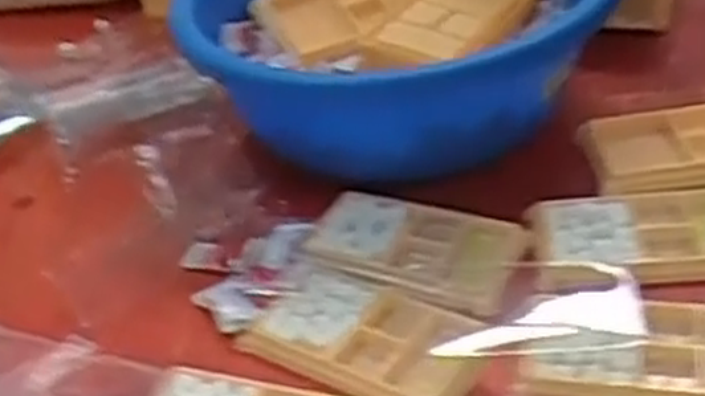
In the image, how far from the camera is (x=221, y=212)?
2.425 feet

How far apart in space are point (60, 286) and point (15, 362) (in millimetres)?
98

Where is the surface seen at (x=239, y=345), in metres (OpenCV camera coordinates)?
(-0.069, 0.089, 0.633)

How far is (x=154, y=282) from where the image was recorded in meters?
0.695

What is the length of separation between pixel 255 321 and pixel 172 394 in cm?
7.5

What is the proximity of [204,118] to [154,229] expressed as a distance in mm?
120

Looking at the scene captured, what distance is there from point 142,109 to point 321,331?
31.2cm

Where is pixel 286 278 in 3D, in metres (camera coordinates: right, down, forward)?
(-0.042, 0.051, 0.667)

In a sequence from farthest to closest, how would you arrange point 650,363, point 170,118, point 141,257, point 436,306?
point 170,118 > point 141,257 > point 436,306 > point 650,363

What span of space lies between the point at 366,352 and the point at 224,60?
0.698ft

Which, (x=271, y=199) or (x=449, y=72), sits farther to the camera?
(x=271, y=199)

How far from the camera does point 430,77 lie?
0.639 meters

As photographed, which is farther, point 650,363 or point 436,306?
point 436,306

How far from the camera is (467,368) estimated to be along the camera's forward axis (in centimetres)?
58.1

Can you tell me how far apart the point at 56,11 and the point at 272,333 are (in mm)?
562

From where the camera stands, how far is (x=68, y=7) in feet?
3.440

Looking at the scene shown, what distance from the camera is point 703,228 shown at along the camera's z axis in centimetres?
66.8

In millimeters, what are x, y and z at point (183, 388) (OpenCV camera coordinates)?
(-96, 108, 593)

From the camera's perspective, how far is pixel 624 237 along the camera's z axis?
66.4 centimetres

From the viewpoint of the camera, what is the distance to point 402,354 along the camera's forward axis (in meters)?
0.609

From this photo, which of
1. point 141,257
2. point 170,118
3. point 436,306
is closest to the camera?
point 436,306

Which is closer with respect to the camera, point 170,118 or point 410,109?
point 410,109

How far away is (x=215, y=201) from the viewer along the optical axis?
0.748 meters
